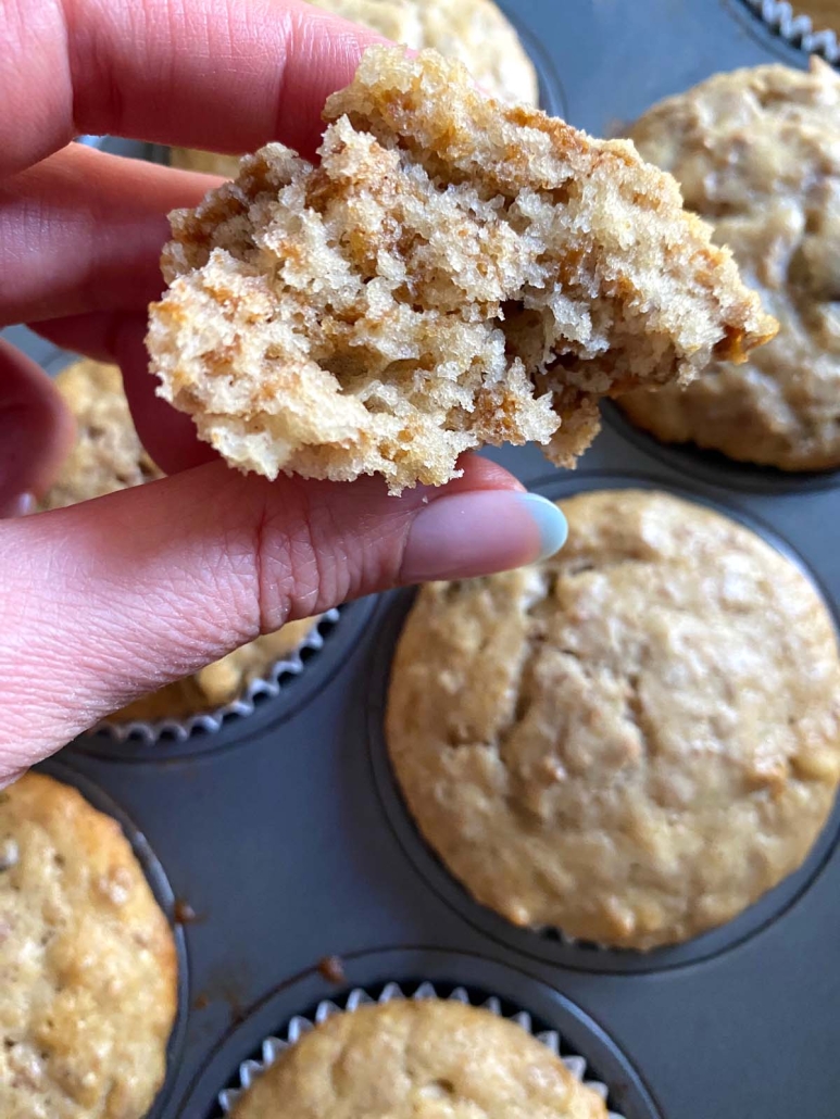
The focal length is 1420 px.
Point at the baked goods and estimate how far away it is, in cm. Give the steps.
Position in the image: (434, 285)
Opposite edges: (151, 321), (725, 253)
Apparent size = √((725 - 151)² + (321 - 253)²) = 578 px
Physical size ≈ 6.6 cm
Distance from the camera = focal length · physical size / apparent size = 1420 · 6.6 / 578 = 16.2 cm
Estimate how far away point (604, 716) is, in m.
0.221
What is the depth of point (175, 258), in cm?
16.3
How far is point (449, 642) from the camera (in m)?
0.230
